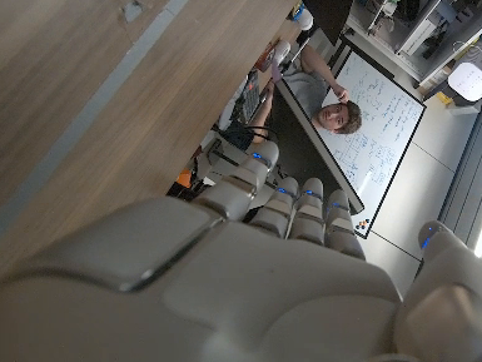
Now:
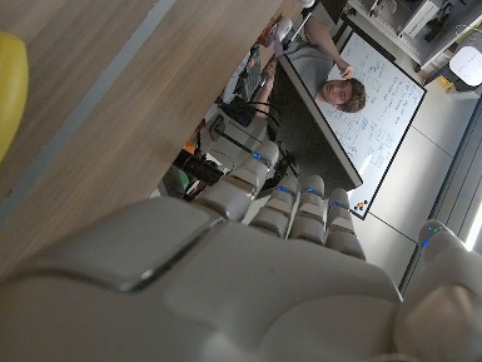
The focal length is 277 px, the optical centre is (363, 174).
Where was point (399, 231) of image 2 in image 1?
[402, 248]
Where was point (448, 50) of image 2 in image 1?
[447, 67]
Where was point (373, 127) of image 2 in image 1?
[373, 144]
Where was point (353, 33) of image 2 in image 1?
[352, 52]
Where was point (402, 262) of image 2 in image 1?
[406, 279]
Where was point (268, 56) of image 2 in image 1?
[266, 80]
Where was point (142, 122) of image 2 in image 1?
[124, 163]
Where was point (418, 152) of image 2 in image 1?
[419, 168]
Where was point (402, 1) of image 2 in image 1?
[399, 20]
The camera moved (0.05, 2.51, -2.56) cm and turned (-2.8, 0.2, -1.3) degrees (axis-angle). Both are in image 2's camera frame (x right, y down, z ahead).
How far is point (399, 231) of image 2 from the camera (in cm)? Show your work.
In image 1: (402, 248)
Lens distortion: small, but non-square pixels can throw off triangulation
Depth by eye ≈ 255.4 cm
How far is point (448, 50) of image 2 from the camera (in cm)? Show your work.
In image 1: (447, 67)
Lens distortion: small, but non-square pixels can throw off triangulation
Depth by eye ≈ 224.4 cm
